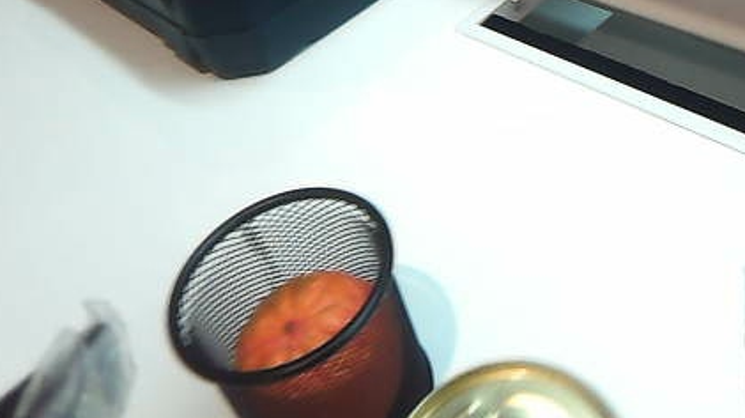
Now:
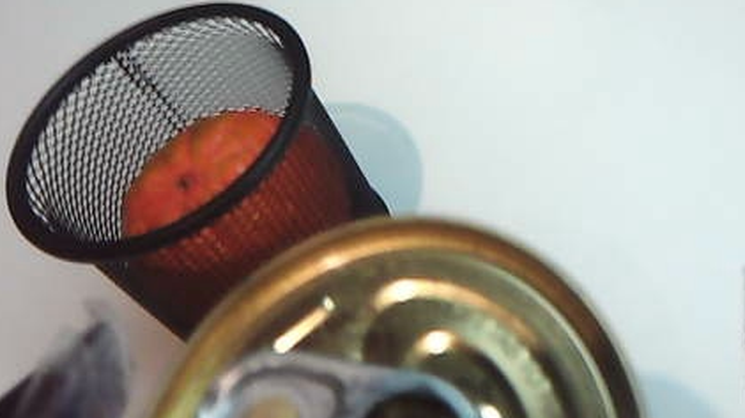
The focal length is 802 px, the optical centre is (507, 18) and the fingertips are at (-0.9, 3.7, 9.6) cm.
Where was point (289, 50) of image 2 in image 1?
[375, 228]
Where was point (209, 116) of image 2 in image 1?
[304, 273]
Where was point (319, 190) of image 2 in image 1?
[385, 340]
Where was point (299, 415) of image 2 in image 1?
out of view
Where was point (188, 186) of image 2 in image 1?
[292, 331]
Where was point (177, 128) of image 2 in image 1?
[277, 281]
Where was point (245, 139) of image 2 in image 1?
[334, 295]
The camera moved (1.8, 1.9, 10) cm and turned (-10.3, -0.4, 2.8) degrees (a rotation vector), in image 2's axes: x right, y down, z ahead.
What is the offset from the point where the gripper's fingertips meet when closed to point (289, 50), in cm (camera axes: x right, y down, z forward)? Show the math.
Match in image 1: (375, 228)
Lens distortion: small
Corrected for the turn = (375, 228) rotated by (10.3, 0.4, -2.8) degrees = (391, 85)
Parallax in x = 391 - 289 = 102 px
Pixels from centre = 391 - 507 = -116 px
Depth = (focal length × move right - pixels from centre × move ahead) / parallax = (802 × 1.8 - (-116) × 10) / 102 = (1443.6 - (-1160)) / 102 = 2603.6 / 102 = 25.5 cm
Right of the camera = (x - centre x) × depth / focal length = (289 - 507) × 25.5 / 802 = -6.9 cm
Down from the camera = (y - centre y) × depth / focal length = (50 - 18) × 25.5 / 802 = 1.0 cm
From the fingertips = (right, down, depth) - fingertips = (-6.9, 1.0, 25.5) - (-0.9, 3.7, 9.6) = (-6.0, -2.7, 15.9) cm
Is that point where the fingertips would close? no
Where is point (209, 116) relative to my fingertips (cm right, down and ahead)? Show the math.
Match in image 1: (304, 273)
Lens distortion: small
Corrected for the turn = (304, 273) rotated by (10.3, 0.4, -2.8) degrees = (327, 130)
Parallax in x = 327 - 209 = 118 px
Pixels from centre = 327 - 507 = -180 px
Depth = (focal length × move right - pixels from centre × move ahead) / parallax = (802 × 1.8 - (-180) × 10) / 118 = (1443.6 - (-1800)) / 118 = 3243.6 / 118 = 27.5 cm
Right of the camera = (x - centre x) × depth / focal length = (209 - 507) × 27.5 / 802 = -10.2 cm
Down from the camera = (y - centre y) × depth / focal length = (116 - 18) × 27.5 / 802 = 3.4 cm
From the fingertips = (right, down, depth) - fingertips = (-10.2, 3.4, 27.5) - (-0.9, 3.7, 9.6) = (-9.3, -0.3, 17.9) cm
Is that point where the fingertips would close? no
